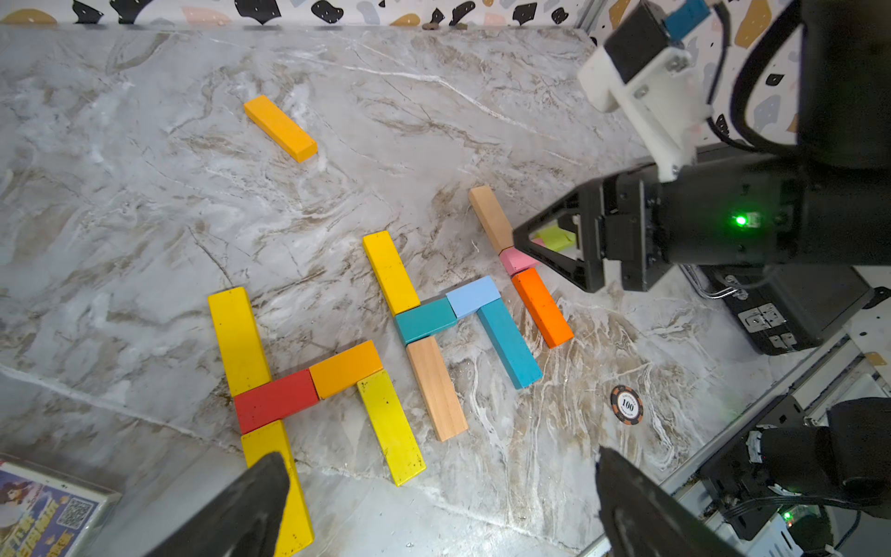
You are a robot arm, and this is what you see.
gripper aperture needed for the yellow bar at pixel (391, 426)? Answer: 29 millimetres
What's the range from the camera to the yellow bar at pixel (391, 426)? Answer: 277 millimetres
